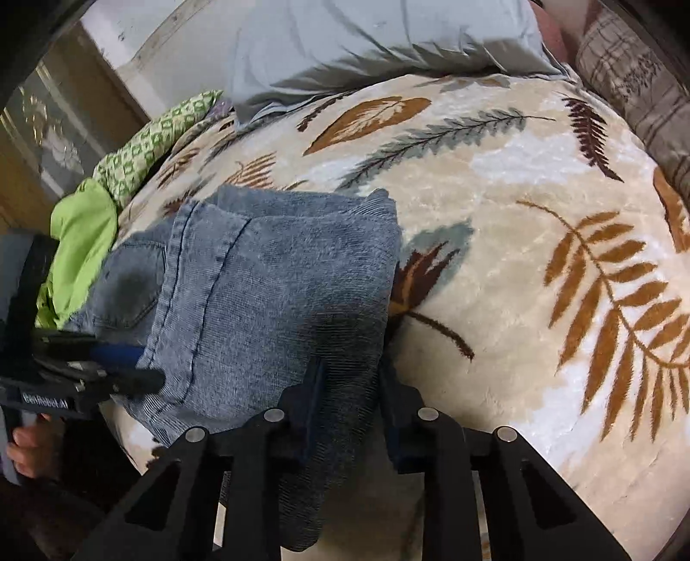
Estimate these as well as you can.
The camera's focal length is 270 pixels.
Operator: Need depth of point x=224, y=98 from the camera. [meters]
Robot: 0.586 meters.
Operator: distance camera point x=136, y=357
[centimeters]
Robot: 16.1 centimeters.
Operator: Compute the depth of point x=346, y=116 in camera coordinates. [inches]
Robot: 11.7 inches.
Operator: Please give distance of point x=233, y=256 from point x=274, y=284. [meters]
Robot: 0.042 meters.
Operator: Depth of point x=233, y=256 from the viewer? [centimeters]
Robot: 15.9 centimeters.
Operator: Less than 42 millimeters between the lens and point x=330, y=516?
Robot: No.
